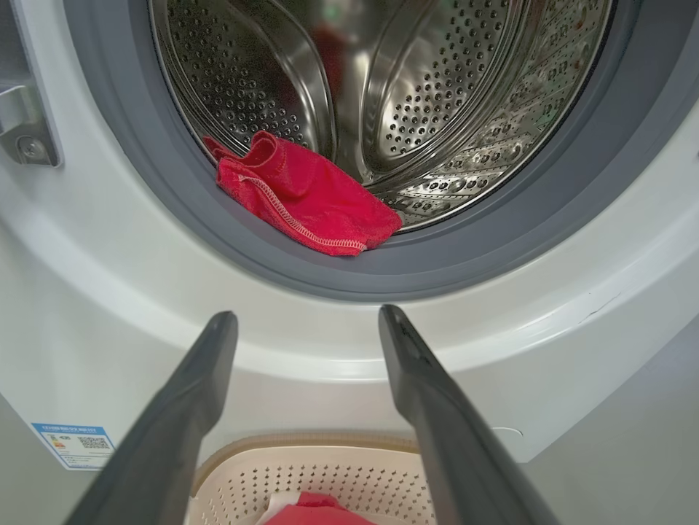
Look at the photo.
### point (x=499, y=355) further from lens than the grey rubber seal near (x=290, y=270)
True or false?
True

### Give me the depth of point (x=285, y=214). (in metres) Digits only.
0.260

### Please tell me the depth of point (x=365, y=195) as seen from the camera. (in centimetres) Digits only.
30.5

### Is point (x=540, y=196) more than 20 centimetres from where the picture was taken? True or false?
True

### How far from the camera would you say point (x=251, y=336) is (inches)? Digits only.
10.8

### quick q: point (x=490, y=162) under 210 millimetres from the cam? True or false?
False

